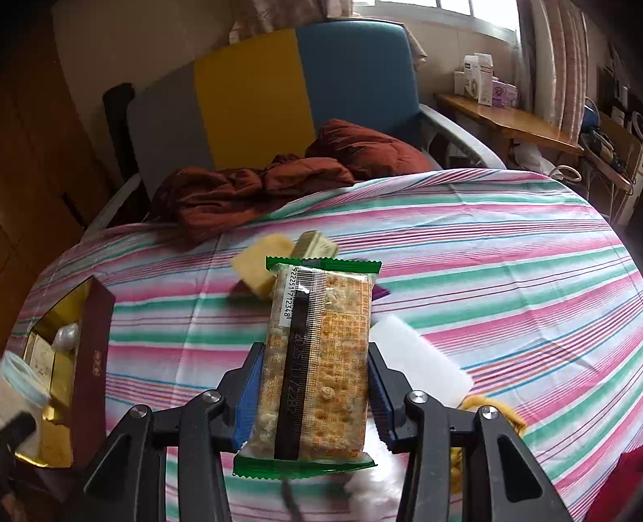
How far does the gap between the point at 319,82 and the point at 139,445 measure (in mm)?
901

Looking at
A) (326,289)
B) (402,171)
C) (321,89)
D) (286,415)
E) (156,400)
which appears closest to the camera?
(286,415)

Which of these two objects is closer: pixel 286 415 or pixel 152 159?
pixel 286 415

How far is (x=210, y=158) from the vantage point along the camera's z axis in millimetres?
821

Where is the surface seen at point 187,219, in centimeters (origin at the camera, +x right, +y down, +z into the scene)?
(-18.3, -6.1, 31.1)

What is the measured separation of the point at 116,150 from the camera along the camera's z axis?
31.86 inches

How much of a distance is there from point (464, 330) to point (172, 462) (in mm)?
292

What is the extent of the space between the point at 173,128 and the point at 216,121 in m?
0.191

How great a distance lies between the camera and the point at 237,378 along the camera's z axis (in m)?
0.083

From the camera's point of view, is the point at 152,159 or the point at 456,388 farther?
the point at 152,159

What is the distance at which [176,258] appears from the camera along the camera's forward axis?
324 millimetres

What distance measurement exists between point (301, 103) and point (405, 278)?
0.728m

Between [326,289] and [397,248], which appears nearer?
[326,289]

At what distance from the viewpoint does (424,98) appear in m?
0.916

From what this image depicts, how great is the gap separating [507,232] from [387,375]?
1.008ft

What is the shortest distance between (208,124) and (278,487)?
0.979m

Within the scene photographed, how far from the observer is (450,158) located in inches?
43.44

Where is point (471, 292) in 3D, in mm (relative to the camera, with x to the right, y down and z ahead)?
(156, 29, 227)

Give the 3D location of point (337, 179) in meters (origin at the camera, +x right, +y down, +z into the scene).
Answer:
(0.024, -0.117, 0.349)

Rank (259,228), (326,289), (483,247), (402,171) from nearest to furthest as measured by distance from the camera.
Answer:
(326,289) < (483,247) < (259,228) < (402,171)

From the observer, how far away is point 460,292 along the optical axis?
22.9 cm

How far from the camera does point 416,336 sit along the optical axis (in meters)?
0.187

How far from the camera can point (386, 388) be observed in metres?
0.078
